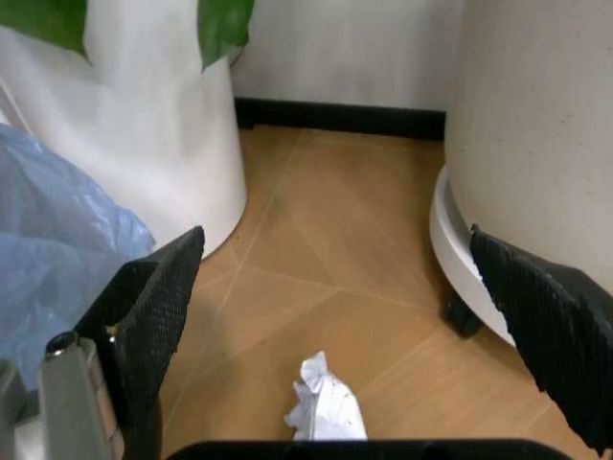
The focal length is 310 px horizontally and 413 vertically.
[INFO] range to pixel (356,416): 14.5 inches
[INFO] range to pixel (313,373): 15.1 inches
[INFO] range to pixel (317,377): 15.1 inches
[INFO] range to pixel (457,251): 17.6 inches
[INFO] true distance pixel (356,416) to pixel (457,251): 9.1 inches
